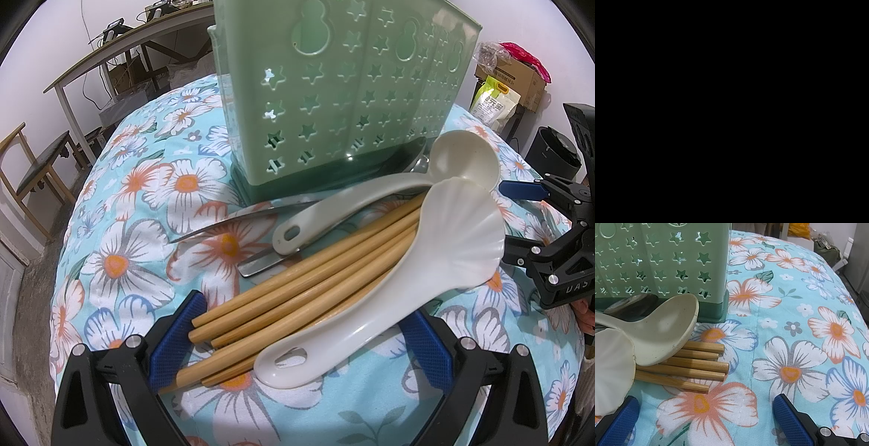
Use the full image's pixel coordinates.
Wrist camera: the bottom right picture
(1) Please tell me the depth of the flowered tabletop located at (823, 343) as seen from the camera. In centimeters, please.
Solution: 13.4 centimeters
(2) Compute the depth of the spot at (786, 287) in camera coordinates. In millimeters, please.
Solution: 182 millimeters
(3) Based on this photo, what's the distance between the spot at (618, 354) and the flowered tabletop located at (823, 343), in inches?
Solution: 6.4 inches
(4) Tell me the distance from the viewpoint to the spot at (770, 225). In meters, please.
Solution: 1.254 meters
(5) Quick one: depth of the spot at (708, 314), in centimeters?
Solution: 14.2 centimeters
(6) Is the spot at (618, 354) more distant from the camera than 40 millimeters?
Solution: Yes
